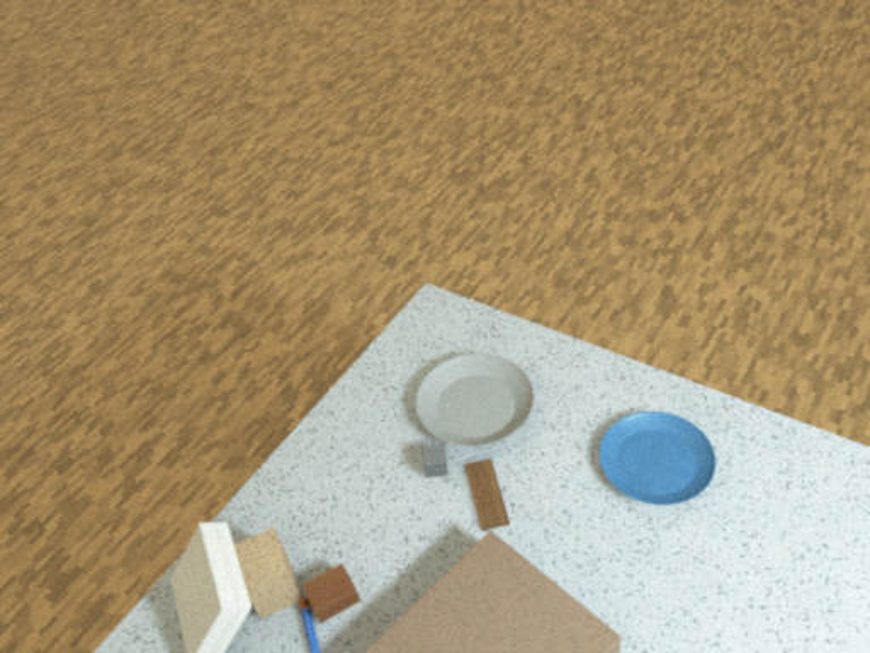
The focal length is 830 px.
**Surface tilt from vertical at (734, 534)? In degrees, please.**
90

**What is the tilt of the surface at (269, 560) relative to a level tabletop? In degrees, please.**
0

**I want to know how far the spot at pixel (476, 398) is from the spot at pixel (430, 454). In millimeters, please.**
123

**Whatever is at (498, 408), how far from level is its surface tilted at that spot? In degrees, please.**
0

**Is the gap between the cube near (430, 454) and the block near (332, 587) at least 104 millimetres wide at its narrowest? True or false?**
true

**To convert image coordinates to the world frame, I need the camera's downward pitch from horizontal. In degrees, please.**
45

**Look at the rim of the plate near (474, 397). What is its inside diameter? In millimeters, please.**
154

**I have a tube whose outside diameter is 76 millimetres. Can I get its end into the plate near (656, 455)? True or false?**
true

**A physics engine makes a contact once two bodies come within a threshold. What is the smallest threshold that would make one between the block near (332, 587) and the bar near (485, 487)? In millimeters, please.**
160

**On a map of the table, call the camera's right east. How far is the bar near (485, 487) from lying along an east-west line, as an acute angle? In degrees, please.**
79

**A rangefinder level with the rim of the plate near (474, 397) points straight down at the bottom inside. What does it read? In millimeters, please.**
17

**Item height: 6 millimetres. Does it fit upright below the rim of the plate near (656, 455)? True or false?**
true

